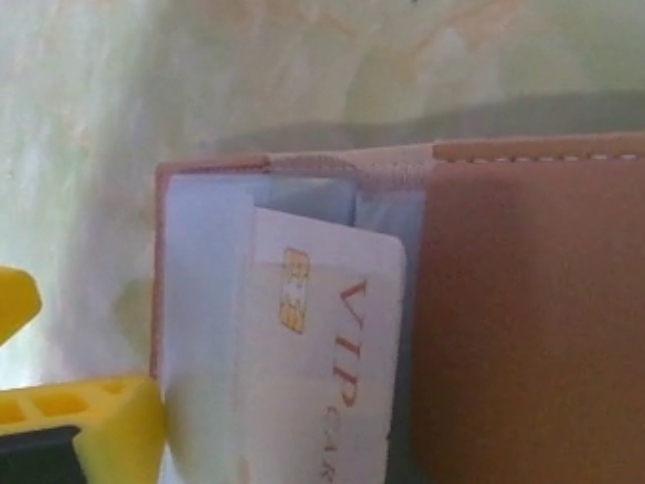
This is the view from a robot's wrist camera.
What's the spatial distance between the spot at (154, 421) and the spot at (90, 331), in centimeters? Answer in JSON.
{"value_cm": 8.8}

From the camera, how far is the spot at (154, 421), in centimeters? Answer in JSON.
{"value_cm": 15.8}

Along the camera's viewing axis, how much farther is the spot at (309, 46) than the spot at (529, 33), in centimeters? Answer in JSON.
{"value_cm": 4.3}

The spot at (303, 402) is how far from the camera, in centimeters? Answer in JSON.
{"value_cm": 9.5}

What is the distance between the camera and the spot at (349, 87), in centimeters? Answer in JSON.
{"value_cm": 13.8}

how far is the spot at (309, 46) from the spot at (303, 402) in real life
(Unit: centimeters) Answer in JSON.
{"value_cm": 8.1}

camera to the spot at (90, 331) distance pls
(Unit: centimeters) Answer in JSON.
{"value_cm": 23.6}

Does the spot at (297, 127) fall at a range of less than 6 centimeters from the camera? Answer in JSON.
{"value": false}

